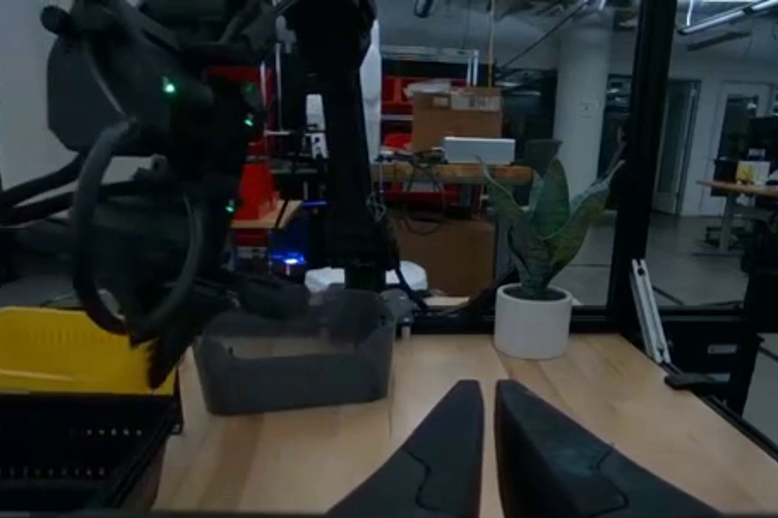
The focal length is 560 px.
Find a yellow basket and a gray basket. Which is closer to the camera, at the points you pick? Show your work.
Yellow basket: pixel (12, 350), depth ≈ 44.2 cm
Gray basket: pixel (312, 361), depth ≈ 53.2 cm
Depths: 44.2 < 53.2
Answer: yellow basket
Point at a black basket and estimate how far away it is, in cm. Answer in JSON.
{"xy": [7, 460], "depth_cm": 35.7}
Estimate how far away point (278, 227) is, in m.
2.11
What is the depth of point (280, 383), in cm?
53.2
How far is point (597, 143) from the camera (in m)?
4.40
